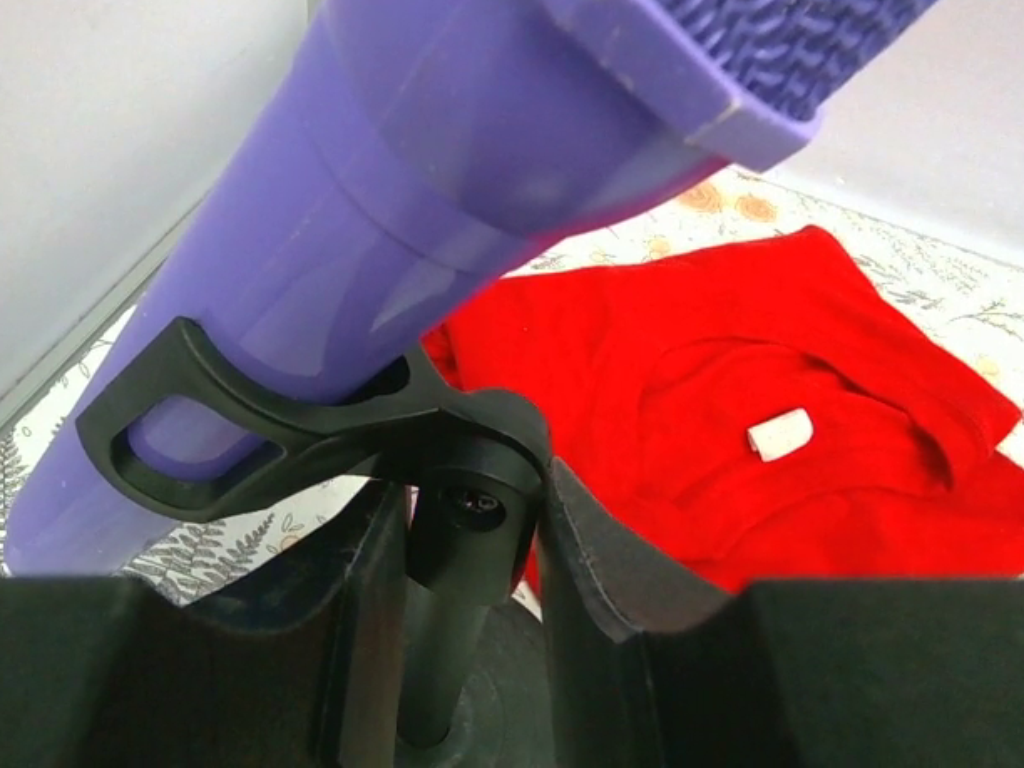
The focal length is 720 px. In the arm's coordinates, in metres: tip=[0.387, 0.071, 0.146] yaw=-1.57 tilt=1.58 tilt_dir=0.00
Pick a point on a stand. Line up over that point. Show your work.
Stand: pixel (258, 407)
Spot straight below the gripper: (418, 675)
Gap right in the image ≈ -0.038 m
Gap up in the image ≈ -0.021 m (as if seen from straight overhead; perspective puts the point's pixel above the landing spot)
Image right, in the arm's axes = (cos(yaw), sin(yaw)) = (cos(-1.57), sin(-1.57)) = (0.001, -1.000)
Image up, in the arm's axes = (-sin(yaw), cos(yaw)) = (1.000, 0.001)
Move = gap right * image right + gap up * image up = -0.038 * (0.001, -1.000) + (-0.021) * (1.000, 0.001) = (-0.021, 0.038) m
Goal = tip + move = (0.387, 0.071) + (-0.021, 0.038) = (0.366, 0.109) m
Distance to move = sqrt((-0.021)^2 + 0.038^2) = 0.043 m
Already lined up (within 0.02 m)? 0.043 >= 0.02, so no
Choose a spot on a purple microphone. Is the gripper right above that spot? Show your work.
Purple microphone: pixel (445, 184)
Spot straight below the gripper: (418, 675)
Gap right in the image ≈ -0.016 m (as if seen from straight overhead; perspective puts the point's pixel right of the landing spot)
Gap up in the image ≈ -0.019 m (as if seen from straight overhead; perspective puts the point's pixel above the landing spot)
Image right, in the arm's axes = (cos(yaw), sin(yaw)) = (cos(-1.57), sin(-1.57)) = (0.001, -1.000)
Image up, in the arm's axes = (-sin(yaw), cos(yaw)) = (1.000, 0.001)
Move = gap right * image right + gap up * image up = -0.016 * (0.001, -1.000) + (-0.019) * (1.000, 0.001) = (-0.019, 0.016) m
Goal = tip + move = (0.387, 0.071) + (-0.019, 0.016) = (0.368, 0.087) m
Distance to move = sqrt((-0.019)^2 + 0.016^2) = 0.025 m
Lined up (within 0.02 m)? 0.025 >= 0.02, so no
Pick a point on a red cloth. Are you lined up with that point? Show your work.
Red cloth: pixel (778, 350)
Spot straight below the gripper: (418, 675)
Gap right in the image ≈ 0.161 m
Gap up in the image ≈ 0.151 m
Image right, in the arm's axes = (cos(yaw), sin(yaw)) = (cos(-1.57), sin(-1.57)) = (0.001, -1.000)
Image up, in the arm's axes = (-sin(yaw), cos(yaw)) = (1.000, 0.001)
Move = gap right * image right + gap up * image up = 0.161 * (0.001, -1.000) + 0.151 * (1.000, 0.001) = (0.151, -0.161) m
Goal = tip + move = (0.387, 0.071) + (0.151, -0.161) = (0.538, -0.090) m
Distance to move = sqrt(0.151^2 + (-0.161)^2) = 0.221 m
Lined up (within 0.02 m)? 0.221 >= 0.02, so no
